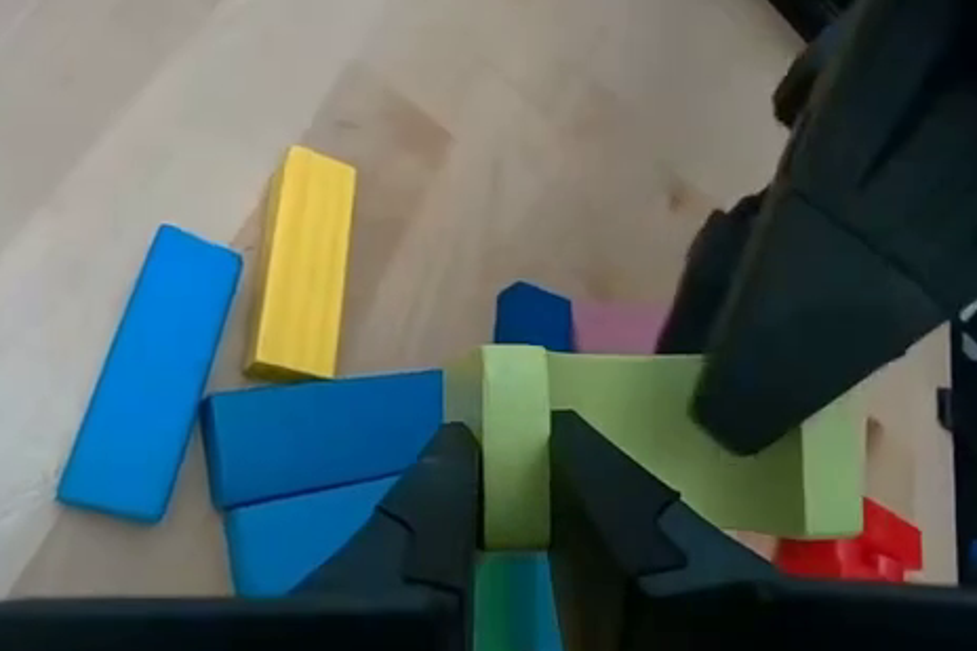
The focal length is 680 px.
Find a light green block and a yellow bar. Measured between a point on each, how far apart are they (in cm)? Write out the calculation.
Light green block: at (784, 494), depth ~ 10.8 cm
Yellow bar: at (306, 239), depth ~ 20.6 cm
Gap in the image plane ~ 10.8 cm
Depth gap = 20.6 - 10.8 = 9.8 cm
Total distance = sqrt(gap in the image plane**2 + depth gap**2) = sqrt(10.8**2 + 9.8**2) = 14.6 cm
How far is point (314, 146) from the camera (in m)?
0.233
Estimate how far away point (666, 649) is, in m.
0.052
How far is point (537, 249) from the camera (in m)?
0.276
